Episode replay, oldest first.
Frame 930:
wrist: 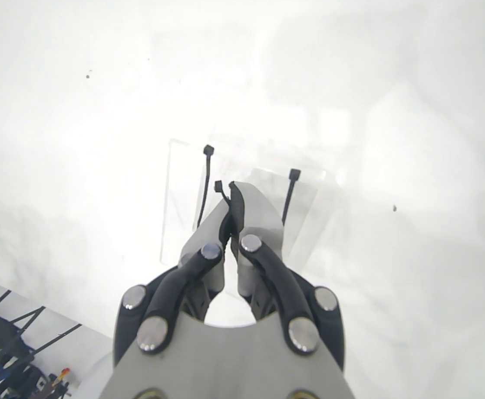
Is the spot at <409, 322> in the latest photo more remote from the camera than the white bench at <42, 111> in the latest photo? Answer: no
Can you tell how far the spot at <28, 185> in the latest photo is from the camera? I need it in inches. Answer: 8.9 in
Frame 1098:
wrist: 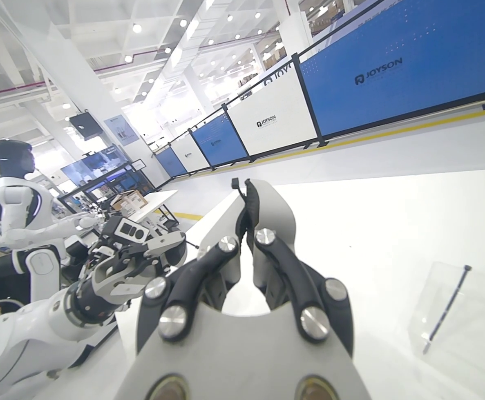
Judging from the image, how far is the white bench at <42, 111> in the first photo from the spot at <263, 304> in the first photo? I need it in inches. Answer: 10.0 in
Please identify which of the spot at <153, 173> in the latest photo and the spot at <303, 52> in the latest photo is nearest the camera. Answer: the spot at <303, 52> in the latest photo
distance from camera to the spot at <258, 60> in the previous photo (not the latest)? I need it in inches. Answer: 4.5 in
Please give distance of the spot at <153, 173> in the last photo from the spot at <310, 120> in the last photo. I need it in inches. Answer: 176.8 in
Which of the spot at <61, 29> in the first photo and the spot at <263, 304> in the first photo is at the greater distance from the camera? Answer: the spot at <61, 29> in the first photo
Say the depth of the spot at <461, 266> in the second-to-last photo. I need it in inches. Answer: 5.0 in
